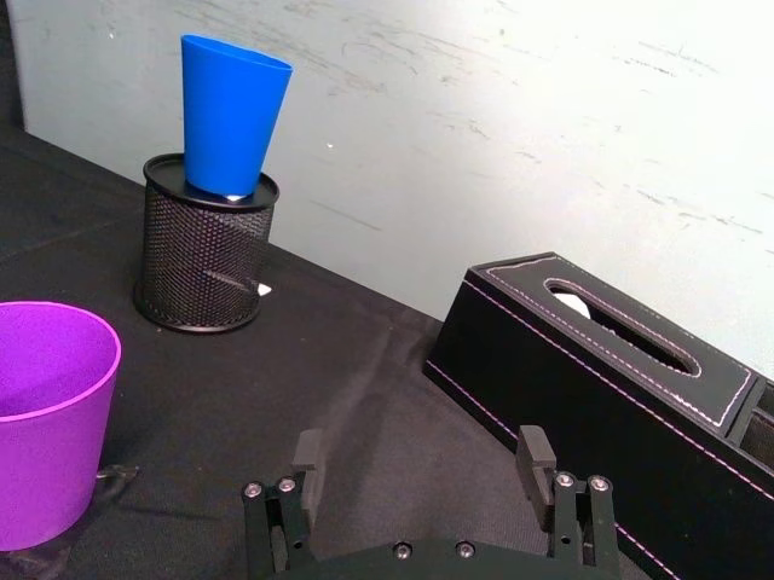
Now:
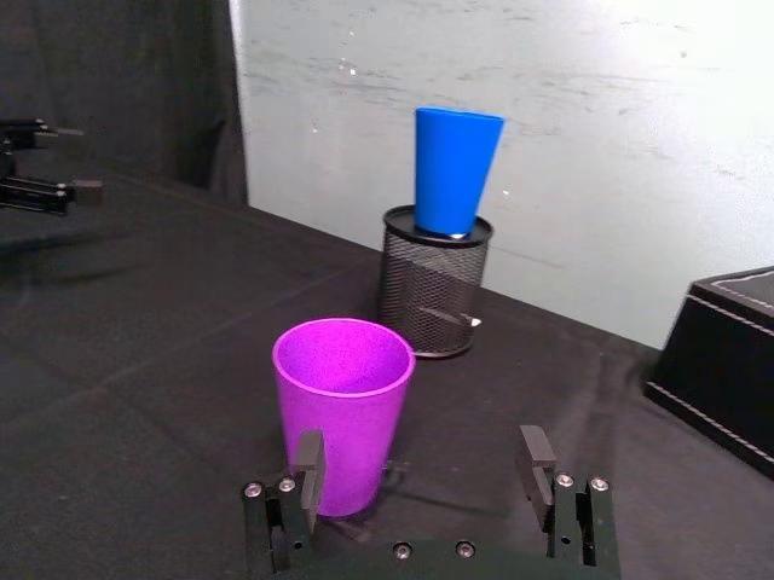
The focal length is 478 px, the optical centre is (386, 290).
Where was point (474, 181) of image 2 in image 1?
[253, 137]
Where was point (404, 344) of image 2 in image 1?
[115, 336]
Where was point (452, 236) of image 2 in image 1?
[229, 197]
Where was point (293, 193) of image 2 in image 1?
[86, 111]
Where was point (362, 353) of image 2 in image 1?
[68, 345]
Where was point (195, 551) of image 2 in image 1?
out of view
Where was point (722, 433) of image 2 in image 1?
[480, 410]
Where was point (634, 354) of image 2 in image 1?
[423, 329]
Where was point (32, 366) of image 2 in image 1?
out of view
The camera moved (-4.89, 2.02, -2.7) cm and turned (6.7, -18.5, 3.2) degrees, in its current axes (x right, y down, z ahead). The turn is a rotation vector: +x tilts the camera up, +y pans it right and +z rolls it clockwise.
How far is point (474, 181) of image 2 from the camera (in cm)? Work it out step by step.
Match in image 1: (253, 137)
Lens distortion: small
Without the rotation = (253, 137) rotated by (-6.7, 18.5, -3.2) degrees = (406, 204)
Disparity in x = 406 - 474 = -68 px
Pixels from centre = 406 - 386 = 20 px
Depth = (focal length * move right - pixels from centre * move ahead) / disparity = (478 * (-4.89) - 20 * (-2.7)) / (-68) = (-2337.42 - (-54)) / (-68) = -2283.42 / (-68) = 33.6 cm
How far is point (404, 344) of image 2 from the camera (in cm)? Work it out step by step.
Match in image 1: (115, 336)
Lens distortion: small
Without the rotation = (115, 336) rotated by (-6.7, 18.5, -3.2) degrees = (294, 395)
Disparity in x = 294 - 404 = -110 px
Pixels from centre = 294 - 386 = -92 px
Depth = (focal length * move right - pixels from centre * move ahead) / disparity = (478 * (-4.89) - (-92) * (-2.7)) / (-110) = (-2337.42 - 248.4) / (-110) = -2585.82 / (-110) = 23.5 cm
